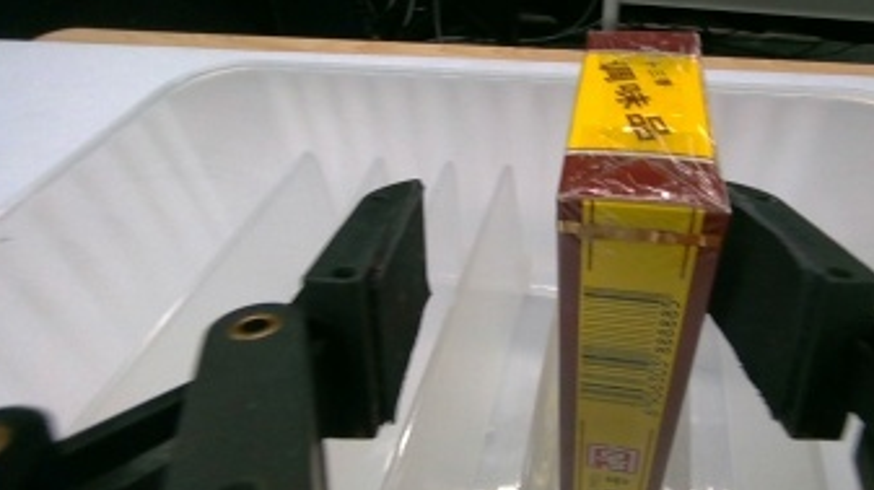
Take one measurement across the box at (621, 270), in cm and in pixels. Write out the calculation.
Physical span ≈ 2.3 cm
Endpoints: (558, 270), (714, 270)
Span in pixels = 714 - 558 = 156 px
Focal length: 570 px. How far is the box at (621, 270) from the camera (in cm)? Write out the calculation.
Distance from the camera = focal length × physical span / span in pixels = 570 × 2.3 / 156 = 8.4 cm
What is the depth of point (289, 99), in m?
0.20
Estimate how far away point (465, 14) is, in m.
1.93
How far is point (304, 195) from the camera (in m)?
0.20
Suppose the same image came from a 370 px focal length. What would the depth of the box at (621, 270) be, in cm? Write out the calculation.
Distance from the camera = focal length × physical span / span in pixels = 370 × 2.3 / 156 = 5.5 cm
